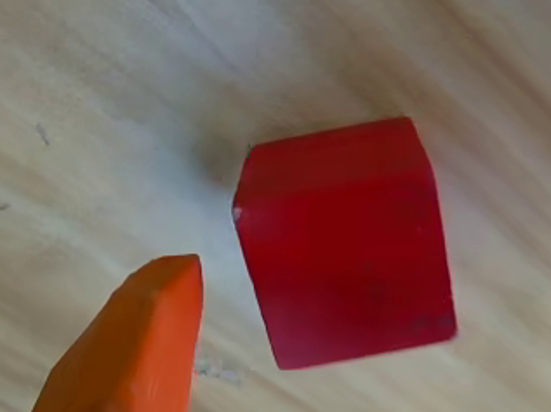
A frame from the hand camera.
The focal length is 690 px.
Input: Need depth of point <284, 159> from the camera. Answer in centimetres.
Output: 15.5 cm
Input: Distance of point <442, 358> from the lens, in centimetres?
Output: 19.3 cm
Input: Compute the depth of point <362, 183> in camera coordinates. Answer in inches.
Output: 5.2 in
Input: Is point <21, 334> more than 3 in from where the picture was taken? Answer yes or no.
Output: Yes
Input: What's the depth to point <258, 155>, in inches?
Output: 6.4 in
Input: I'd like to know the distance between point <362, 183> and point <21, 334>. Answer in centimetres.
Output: 11.6 cm
